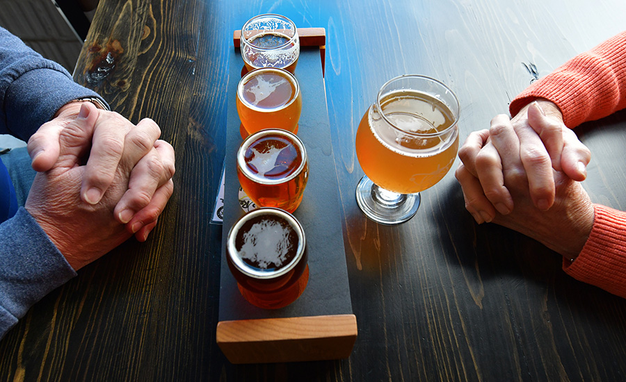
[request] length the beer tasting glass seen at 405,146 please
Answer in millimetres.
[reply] roughly 145 millimetres
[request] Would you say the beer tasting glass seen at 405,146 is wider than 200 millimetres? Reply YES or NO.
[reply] NO
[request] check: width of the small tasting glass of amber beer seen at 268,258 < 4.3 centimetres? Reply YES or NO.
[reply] NO
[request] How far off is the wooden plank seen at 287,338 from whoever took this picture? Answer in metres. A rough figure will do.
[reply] roughly 0.34 metres
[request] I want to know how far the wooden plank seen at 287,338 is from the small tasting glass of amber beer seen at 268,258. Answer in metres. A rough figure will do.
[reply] roughly 0.07 metres
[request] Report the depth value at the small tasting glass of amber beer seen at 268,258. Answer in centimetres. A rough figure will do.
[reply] roughly 32 centimetres
